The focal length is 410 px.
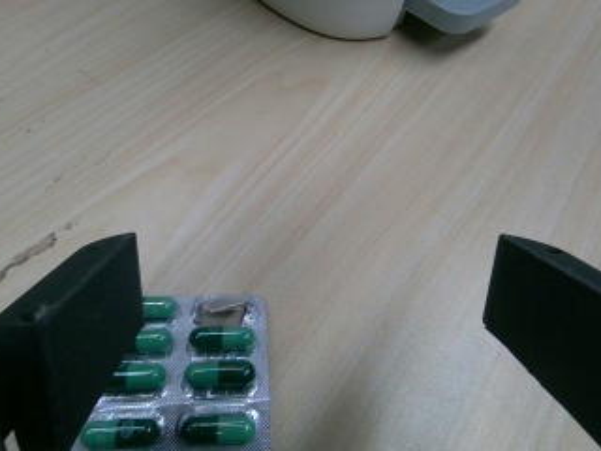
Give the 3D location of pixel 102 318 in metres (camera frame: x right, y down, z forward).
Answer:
(-0.038, 0.018, 0.076)

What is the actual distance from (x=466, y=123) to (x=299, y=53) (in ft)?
0.314

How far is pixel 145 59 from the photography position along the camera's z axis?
0.208 metres

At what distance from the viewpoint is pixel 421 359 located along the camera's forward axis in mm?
144

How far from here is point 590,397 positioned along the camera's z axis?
7.3cm

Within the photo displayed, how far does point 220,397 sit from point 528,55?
0.252 m

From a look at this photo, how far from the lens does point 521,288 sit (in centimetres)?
8.8

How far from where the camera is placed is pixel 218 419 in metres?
0.112

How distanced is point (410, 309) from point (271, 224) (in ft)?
0.205

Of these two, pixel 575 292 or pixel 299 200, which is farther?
pixel 299 200

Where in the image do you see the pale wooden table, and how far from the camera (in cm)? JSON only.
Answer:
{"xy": [303, 170], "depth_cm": 18.2}

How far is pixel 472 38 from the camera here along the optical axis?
249 millimetres

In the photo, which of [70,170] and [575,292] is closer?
[575,292]

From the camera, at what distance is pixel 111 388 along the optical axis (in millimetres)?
114

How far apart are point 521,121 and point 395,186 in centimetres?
8.6

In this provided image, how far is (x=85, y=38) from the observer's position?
0.694ft

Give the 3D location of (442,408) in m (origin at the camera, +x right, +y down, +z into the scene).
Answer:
(0.046, 0.060, 0.136)

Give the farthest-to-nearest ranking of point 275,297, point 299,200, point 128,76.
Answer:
point 128,76, point 299,200, point 275,297
